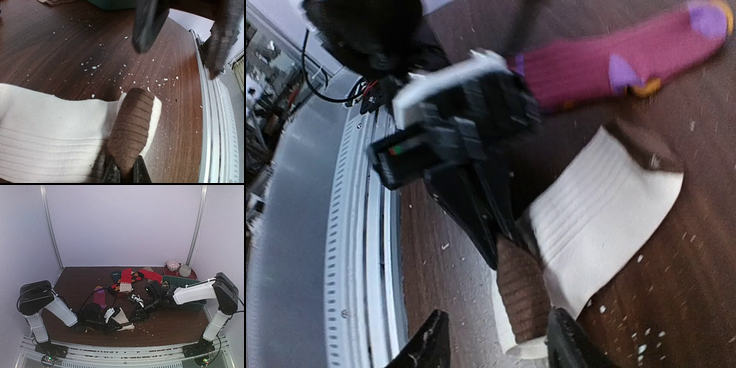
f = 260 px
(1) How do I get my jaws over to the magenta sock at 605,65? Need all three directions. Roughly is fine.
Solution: Roughly 4 inches right, 4 inches up and 7 inches forward.
